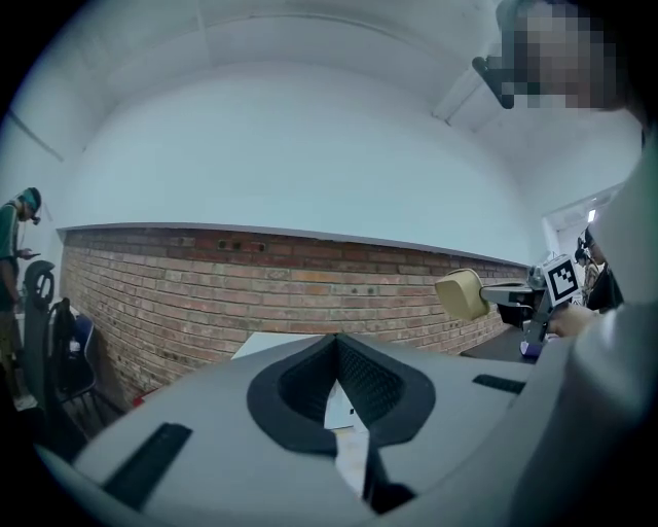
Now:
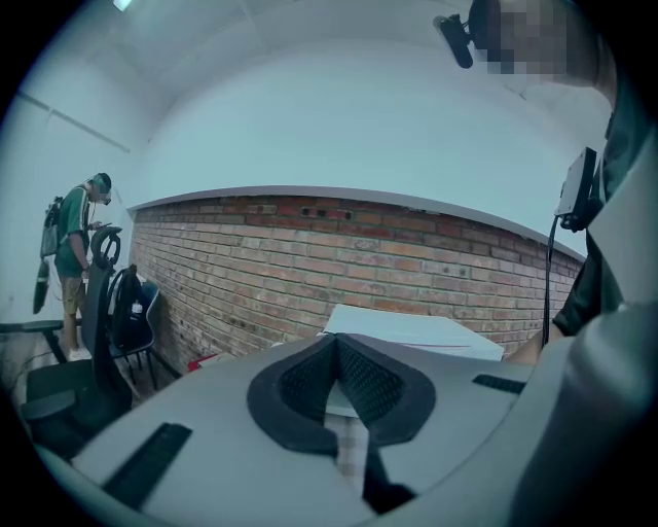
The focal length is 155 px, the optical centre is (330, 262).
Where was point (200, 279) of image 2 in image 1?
[131, 313]
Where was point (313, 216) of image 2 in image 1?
[228, 249]
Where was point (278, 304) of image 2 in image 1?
[203, 335]
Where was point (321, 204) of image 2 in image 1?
[236, 237]
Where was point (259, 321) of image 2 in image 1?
[189, 353]
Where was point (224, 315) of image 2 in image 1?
[157, 349]
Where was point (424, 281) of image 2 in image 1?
[334, 303]
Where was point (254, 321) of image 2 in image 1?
[184, 353]
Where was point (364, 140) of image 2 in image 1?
[274, 177]
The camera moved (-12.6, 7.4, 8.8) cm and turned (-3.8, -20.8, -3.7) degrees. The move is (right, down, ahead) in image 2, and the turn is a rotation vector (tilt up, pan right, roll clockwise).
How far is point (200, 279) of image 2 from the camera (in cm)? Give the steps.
Match in image 1: (131, 313)
Lens distortion: too large to triangulate
Estimated depth ≈ 75.9 cm
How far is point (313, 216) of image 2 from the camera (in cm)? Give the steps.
Match in image 1: (228, 249)
Lens distortion: too large to triangulate
Estimated depth ≈ 67.7 cm
